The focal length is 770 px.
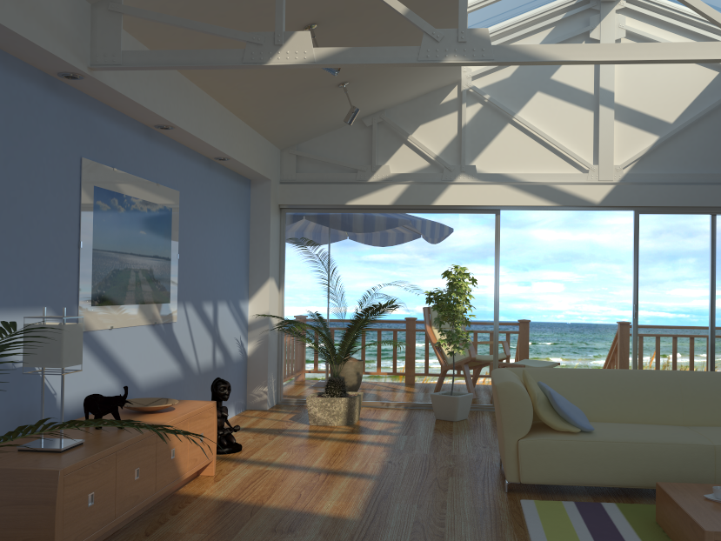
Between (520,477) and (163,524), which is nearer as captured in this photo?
(163,524)

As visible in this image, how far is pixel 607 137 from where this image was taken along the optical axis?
736 cm

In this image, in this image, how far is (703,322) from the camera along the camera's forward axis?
7.22 meters

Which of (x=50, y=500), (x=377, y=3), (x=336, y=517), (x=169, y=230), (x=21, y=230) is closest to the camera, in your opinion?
(x=50, y=500)

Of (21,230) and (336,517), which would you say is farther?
(336,517)

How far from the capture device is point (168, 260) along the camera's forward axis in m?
5.41

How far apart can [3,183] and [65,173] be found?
553 millimetres

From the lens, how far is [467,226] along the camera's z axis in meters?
7.60

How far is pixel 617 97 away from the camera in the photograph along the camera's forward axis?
292 inches

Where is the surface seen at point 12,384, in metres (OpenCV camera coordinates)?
(-1.59, 0.52, 3.59)

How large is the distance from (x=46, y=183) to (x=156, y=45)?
118 cm

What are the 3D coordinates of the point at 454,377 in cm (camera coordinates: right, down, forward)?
(93, 105, 757)

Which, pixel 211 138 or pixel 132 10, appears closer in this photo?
pixel 132 10

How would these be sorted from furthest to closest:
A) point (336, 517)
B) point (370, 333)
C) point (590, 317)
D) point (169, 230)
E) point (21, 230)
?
point (590, 317), point (370, 333), point (169, 230), point (336, 517), point (21, 230)

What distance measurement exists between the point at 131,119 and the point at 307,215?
3142 millimetres

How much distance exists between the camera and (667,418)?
485cm

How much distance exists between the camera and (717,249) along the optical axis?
722cm

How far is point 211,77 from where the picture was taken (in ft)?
17.5

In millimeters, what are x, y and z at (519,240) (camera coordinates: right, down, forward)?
(2901, -547, 13964)

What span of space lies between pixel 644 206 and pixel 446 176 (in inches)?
75.5

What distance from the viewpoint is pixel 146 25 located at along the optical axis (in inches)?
169

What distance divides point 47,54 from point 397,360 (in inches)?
191

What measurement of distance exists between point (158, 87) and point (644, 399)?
3613 mm
